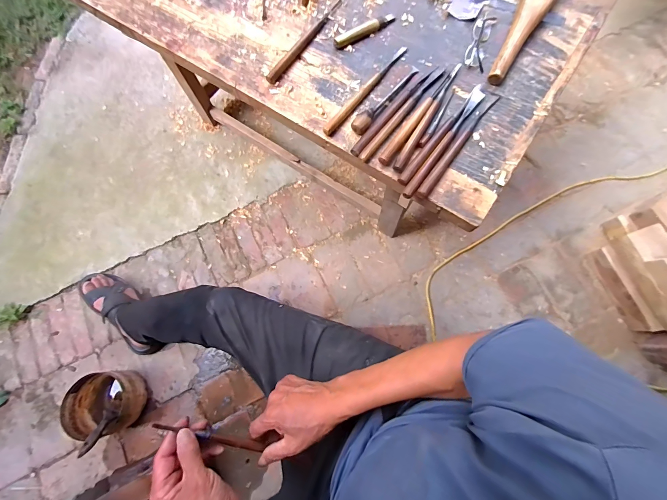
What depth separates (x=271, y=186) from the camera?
42.51 inches

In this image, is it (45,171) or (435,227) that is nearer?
(435,227)

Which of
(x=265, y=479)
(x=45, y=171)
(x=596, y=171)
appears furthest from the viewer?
(x=45, y=171)

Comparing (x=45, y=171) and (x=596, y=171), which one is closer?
(x=596, y=171)

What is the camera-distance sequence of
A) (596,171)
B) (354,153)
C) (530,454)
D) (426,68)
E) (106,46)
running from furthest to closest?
(106,46) → (596,171) → (426,68) → (354,153) → (530,454)

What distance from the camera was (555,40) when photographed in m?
0.60

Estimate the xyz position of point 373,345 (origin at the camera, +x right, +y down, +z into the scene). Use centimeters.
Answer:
(7.4, 17.6, 57.1)

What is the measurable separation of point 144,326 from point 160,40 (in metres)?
0.68

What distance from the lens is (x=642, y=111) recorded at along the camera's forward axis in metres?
1.08

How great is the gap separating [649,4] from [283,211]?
1652 mm

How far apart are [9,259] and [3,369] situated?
373 mm

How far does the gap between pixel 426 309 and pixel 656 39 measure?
1.37 meters

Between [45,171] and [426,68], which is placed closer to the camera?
[426,68]

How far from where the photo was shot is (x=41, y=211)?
3.605 feet

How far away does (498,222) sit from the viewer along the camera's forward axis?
1.00 meters

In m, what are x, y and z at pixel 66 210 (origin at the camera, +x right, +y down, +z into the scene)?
(-0.957, -0.142, 1.108)

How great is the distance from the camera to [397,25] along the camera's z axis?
0.64 meters

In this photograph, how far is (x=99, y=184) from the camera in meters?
1.11

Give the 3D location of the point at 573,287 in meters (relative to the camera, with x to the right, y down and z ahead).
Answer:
(0.721, 0.114, 0.932)

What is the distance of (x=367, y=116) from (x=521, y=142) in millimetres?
275

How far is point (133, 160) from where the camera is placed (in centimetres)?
114.7

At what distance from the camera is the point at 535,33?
1.990 feet

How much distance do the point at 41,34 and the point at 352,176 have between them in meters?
1.51
